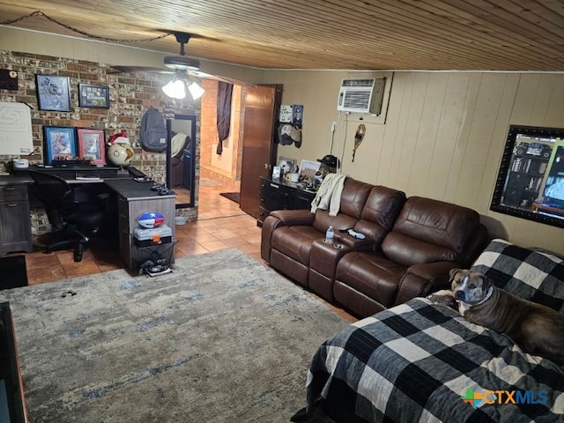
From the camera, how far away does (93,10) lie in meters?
2.33

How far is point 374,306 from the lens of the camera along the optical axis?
10.1 ft

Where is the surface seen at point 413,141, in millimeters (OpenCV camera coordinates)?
(1394, -741, 3918)

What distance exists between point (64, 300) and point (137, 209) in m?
1.03

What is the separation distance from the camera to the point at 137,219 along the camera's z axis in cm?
373

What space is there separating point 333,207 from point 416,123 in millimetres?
1242

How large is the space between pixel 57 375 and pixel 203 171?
22.2ft

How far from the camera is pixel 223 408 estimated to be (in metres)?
2.19

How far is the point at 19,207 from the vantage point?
386 centimetres

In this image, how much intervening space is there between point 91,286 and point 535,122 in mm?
4119

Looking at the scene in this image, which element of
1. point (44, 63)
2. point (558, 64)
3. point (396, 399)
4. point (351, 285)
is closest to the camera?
point (396, 399)

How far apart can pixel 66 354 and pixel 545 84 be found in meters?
4.10

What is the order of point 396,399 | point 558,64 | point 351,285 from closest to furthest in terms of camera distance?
point 396,399
point 558,64
point 351,285

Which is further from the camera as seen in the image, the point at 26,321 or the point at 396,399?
the point at 26,321

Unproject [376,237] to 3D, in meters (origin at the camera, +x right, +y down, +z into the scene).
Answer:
(0.95, 0.26, 3.71)

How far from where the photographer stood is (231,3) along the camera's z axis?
1797 mm

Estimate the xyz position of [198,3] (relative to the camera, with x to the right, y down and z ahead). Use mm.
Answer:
(-418, -1047, 1860)

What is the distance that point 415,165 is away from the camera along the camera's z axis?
3916 mm

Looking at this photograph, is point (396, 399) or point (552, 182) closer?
point (396, 399)

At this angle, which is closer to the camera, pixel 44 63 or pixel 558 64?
pixel 558 64

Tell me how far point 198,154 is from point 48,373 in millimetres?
3703

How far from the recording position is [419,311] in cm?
242

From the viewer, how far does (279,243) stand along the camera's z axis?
3.99 m
